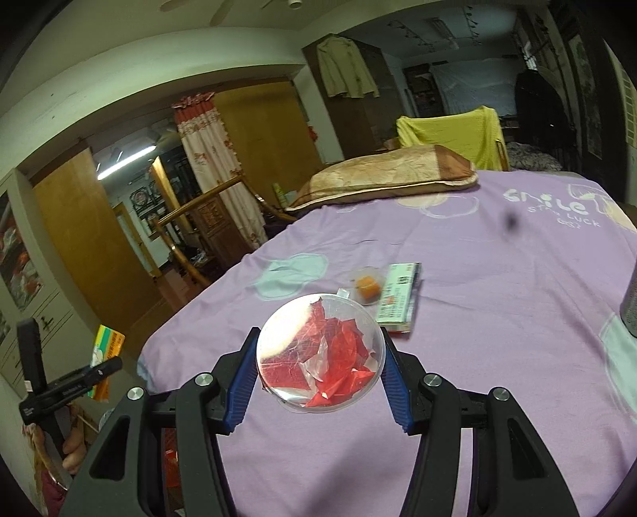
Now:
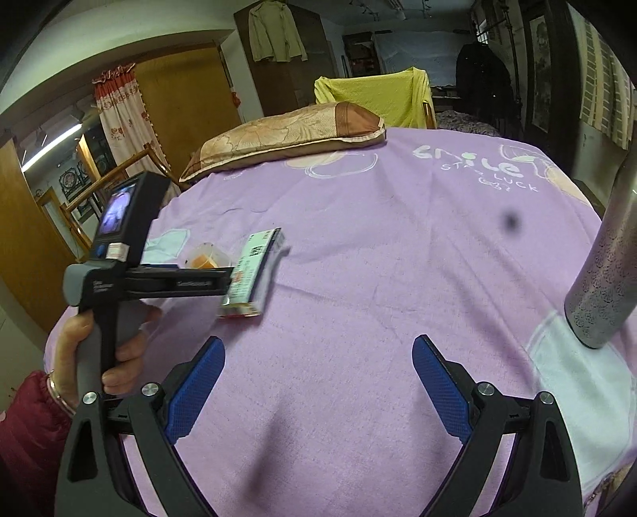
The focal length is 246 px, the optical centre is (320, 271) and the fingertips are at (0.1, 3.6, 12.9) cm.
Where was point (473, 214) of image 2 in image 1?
[558, 250]
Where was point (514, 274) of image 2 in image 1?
[588, 290]
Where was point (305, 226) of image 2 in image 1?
[440, 258]
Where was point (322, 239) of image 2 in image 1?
[454, 269]
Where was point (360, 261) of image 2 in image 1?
[487, 285]
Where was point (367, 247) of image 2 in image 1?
[490, 276]
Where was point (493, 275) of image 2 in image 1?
[576, 292]
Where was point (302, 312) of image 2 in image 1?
[448, 324]
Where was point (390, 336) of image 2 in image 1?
[520, 333]
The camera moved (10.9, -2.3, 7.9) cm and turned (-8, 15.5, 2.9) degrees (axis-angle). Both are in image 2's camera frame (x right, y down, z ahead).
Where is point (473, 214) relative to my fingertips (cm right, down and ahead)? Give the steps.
Same point in image 1: (558, 250)
Lens distortion: too large to triangulate
Estimated depth ≈ 25.4 cm
Right of the camera ≈ 18.9 cm
Down from the camera ≈ -7.0 cm
From the fingertips = (right, down, depth) - fingertips = (18.9, -7.0, 25.4) - (0.1, 3.6, 12.9) = (18.8, -10.6, 12.5) cm
Is that point where the fingertips would close? no
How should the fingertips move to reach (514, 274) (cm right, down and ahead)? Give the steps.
Same point in image 1: (588, 290)
Lens distortion: too large to triangulate
Estimated depth ≈ 17.7 cm
Right of the camera ≈ 18.3 cm
Down from the camera ≈ 0.3 cm
From the fingertips = (right, down, depth) - fingertips = (18.3, 0.3, 17.7) - (0.1, 3.6, 12.9) = (18.2, -3.3, 4.8) cm
Is that point where the fingertips would close? no
